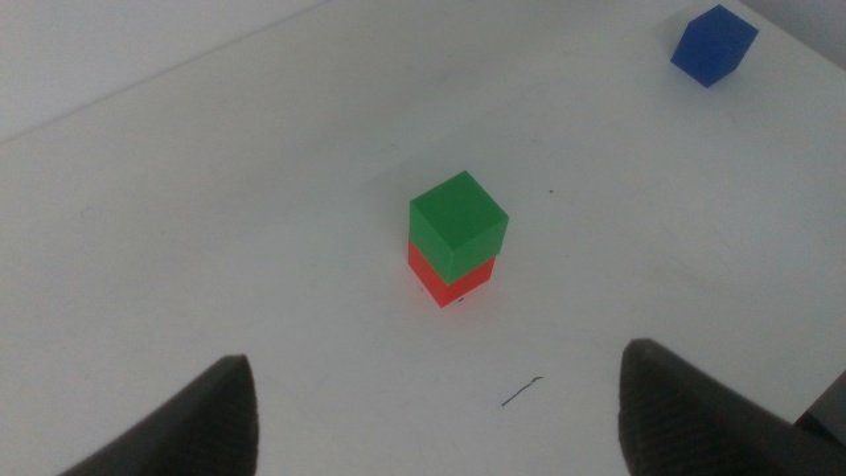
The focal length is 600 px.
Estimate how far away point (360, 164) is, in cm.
55.7
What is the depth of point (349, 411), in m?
0.435
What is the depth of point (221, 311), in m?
0.478
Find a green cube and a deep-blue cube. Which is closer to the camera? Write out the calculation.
Green cube: pixel (459, 220), depth ≈ 40.4 cm
Deep-blue cube: pixel (718, 37), depth ≈ 58.1 cm
Comparison: 40.4 < 58.1
Answer: green cube
